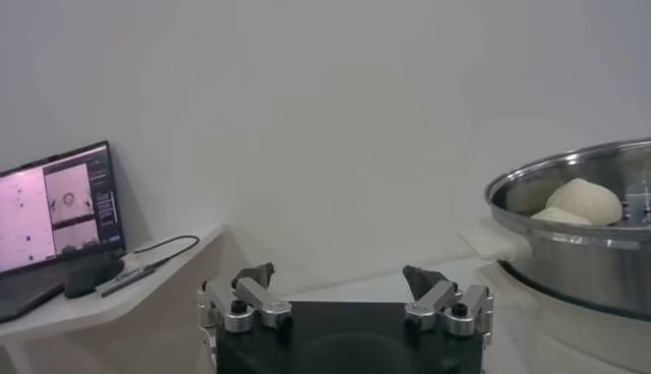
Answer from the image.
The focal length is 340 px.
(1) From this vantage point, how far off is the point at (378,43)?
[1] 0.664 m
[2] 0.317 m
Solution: 1
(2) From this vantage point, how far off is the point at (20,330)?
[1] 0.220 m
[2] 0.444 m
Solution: 2
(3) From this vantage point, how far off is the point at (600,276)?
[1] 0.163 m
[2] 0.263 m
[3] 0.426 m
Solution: 2
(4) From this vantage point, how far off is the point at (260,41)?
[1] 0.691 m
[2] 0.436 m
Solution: 1
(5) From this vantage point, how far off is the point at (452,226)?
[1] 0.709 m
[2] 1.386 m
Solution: 1
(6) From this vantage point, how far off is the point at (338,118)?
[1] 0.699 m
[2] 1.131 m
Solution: 1
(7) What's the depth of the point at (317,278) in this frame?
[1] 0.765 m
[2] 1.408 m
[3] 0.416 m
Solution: 1
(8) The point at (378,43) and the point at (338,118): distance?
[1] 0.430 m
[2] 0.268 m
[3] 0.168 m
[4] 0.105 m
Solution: 3
